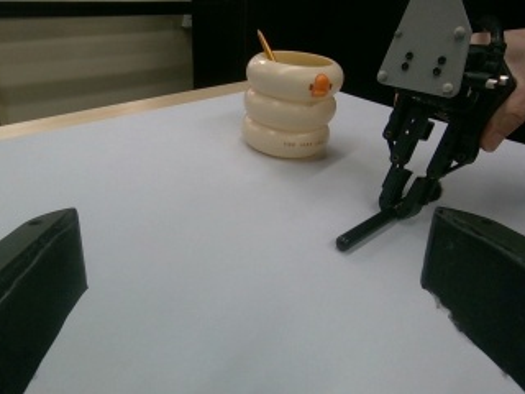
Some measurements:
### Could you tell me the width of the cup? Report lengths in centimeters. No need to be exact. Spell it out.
Ten centimetres.

